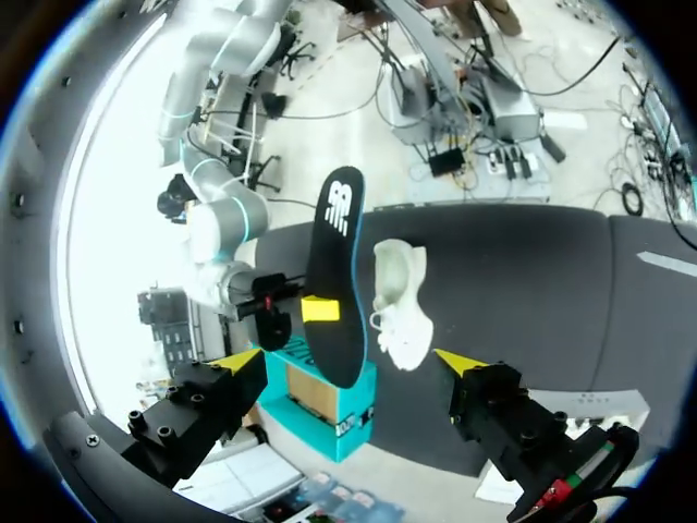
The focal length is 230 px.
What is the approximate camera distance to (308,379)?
0.737 m

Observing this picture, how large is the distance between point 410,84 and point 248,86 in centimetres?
351.1

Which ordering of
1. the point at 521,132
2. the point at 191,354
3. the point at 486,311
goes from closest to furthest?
the point at 486,311 < the point at 521,132 < the point at 191,354

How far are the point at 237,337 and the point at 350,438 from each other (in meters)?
2.883

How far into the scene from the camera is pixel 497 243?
15.71 inches

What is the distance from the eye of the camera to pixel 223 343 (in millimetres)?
2917

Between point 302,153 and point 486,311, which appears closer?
point 486,311

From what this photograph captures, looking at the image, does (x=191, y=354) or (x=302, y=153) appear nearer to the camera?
(x=302, y=153)

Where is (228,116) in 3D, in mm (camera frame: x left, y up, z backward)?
(1892, 2362, -2640)

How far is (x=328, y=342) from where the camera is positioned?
257 mm

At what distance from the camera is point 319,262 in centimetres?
25.7

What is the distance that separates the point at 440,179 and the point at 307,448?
112.39 inches

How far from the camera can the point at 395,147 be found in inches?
53.66

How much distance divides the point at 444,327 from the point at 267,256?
2.368 feet

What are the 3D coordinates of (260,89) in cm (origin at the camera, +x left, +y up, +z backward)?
(146.4, 293.2, -274.4)

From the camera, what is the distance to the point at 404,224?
534mm

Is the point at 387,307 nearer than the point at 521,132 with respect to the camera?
Yes

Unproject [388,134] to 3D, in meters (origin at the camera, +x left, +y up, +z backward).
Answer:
(-0.270, 0.928, -1.399)

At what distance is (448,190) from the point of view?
106.7 cm

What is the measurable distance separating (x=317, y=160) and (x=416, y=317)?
177.5 centimetres

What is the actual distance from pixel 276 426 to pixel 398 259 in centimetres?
302.9

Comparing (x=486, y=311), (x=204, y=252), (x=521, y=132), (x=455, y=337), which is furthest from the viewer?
(x=521, y=132)

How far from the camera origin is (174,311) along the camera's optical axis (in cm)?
201.2
